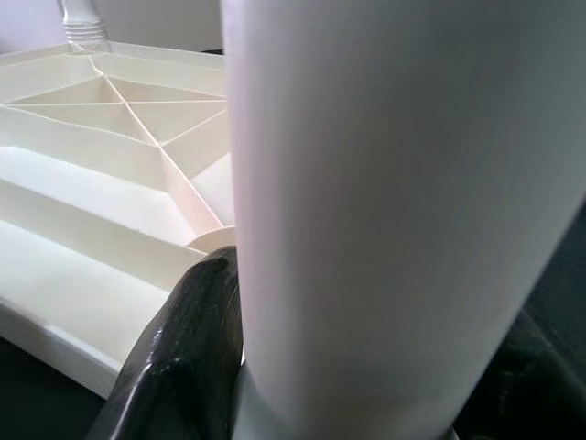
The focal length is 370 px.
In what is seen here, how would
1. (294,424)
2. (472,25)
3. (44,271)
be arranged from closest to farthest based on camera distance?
(472,25) → (294,424) → (44,271)

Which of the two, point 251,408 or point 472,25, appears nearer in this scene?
point 472,25

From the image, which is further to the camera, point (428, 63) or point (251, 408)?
point (251, 408)

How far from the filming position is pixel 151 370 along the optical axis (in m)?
0.056

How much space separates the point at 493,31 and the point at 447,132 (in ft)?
0.036

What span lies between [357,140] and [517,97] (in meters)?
0.019

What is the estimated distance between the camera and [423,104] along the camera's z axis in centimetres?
4.2

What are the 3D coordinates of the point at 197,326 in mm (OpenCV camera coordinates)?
(-16, 18, 60)

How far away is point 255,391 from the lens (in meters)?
0.062

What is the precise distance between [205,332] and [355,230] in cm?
2.9

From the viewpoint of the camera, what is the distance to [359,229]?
5.0 cm

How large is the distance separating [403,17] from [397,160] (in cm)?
1.5

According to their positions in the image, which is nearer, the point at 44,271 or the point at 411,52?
the point at 411,52

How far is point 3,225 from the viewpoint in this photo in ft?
0.607

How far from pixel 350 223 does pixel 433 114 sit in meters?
0.017

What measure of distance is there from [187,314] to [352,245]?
0.099ft

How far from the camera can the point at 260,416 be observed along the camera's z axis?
0.201ft

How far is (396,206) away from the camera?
48 millimetres

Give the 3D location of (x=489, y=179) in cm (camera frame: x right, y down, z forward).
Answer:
(2.5, -0.5, 4.7)

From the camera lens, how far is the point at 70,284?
0.521ft

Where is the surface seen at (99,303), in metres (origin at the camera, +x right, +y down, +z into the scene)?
(-0.079, 0.036, 0.151)

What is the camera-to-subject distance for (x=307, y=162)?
0.049 metres

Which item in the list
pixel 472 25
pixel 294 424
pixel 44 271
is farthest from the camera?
pixel 44 271
